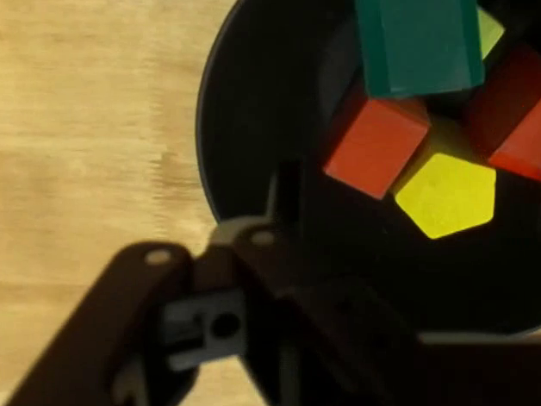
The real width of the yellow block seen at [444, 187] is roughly 0.035 m.
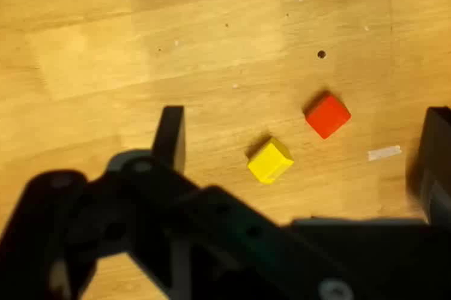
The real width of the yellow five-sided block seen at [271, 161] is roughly 0.048 m.
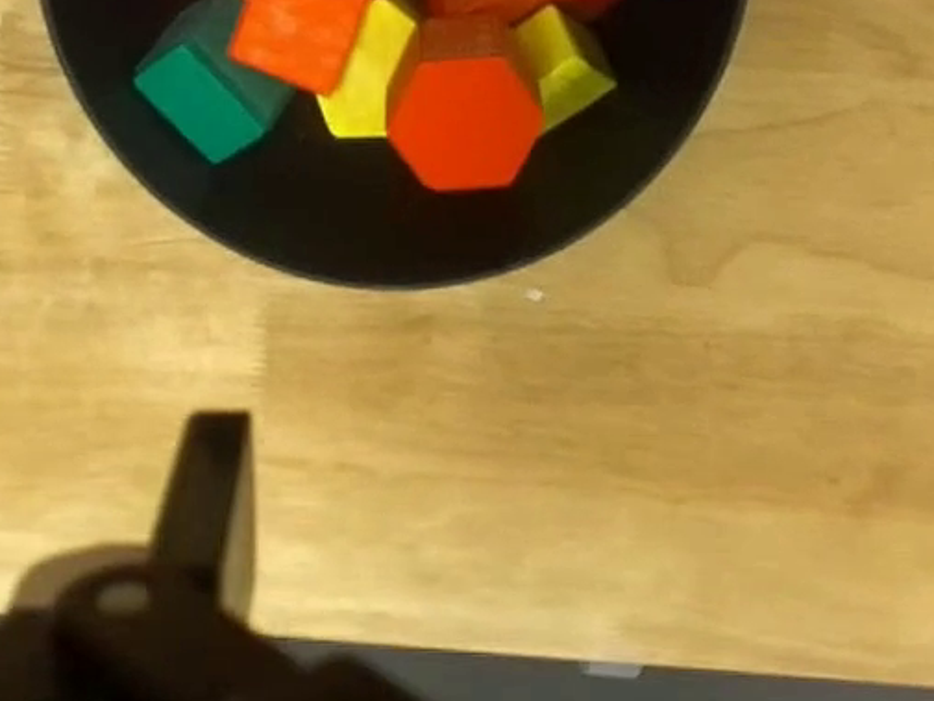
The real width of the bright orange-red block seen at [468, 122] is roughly 0.038 m.
